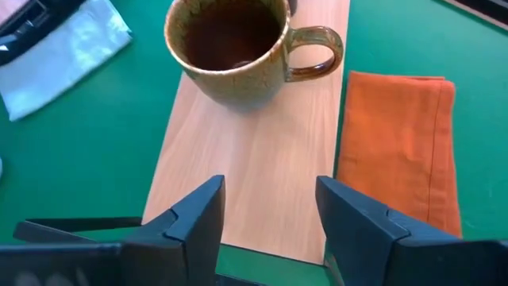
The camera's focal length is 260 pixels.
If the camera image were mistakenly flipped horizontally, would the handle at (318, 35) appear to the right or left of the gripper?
Left

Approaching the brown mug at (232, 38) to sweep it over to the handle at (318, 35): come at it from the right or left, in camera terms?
Left

